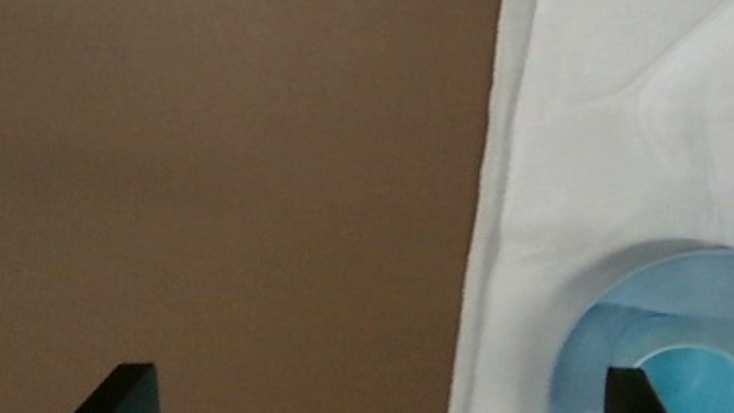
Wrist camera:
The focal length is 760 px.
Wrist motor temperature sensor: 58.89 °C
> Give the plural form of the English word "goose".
Geese
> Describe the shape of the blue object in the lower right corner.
It is round.
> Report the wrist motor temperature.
The wrist motor temperature is 58.89 °C.
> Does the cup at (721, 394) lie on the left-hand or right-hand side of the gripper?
right
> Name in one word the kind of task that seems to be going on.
Manipulation
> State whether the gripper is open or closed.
The gripper is open.
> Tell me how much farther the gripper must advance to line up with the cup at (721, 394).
28.3 cm
